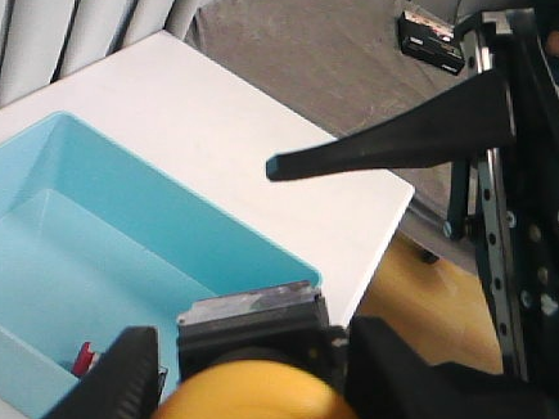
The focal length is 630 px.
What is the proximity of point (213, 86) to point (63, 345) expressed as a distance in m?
0.524

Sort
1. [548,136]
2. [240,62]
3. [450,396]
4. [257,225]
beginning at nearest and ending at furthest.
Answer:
[450,396] → [548,136] → [257,225] → [240,62]

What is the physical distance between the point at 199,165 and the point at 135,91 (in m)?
0.157

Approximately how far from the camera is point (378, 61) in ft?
4.323

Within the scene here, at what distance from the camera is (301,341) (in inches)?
5.43

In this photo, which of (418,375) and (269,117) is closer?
(418,375)

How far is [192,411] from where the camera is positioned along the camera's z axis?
98 mm

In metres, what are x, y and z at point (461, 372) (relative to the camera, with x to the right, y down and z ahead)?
(0.066, 0.058, 0.230)

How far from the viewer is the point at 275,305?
0.153 meters

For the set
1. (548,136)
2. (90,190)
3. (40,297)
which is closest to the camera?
(548,136)

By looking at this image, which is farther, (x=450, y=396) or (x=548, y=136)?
(x=548, y=136)

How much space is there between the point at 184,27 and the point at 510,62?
3.051 ft

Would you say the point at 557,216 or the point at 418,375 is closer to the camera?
the point at 418,375

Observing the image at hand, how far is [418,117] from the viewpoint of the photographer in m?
0.196

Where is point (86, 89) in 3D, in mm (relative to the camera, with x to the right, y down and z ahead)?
(-259, -161, 843)

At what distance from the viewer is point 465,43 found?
223mm

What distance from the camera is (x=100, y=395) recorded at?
0.091 m

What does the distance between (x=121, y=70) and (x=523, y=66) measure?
0.788 m

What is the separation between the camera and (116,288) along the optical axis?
0.630 m

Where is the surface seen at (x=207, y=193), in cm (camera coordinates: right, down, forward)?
(-9.1, -2.0, 79.3)

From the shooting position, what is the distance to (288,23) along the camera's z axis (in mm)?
1276

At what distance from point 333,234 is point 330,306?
125 millimetres

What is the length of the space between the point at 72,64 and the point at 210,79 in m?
0.218
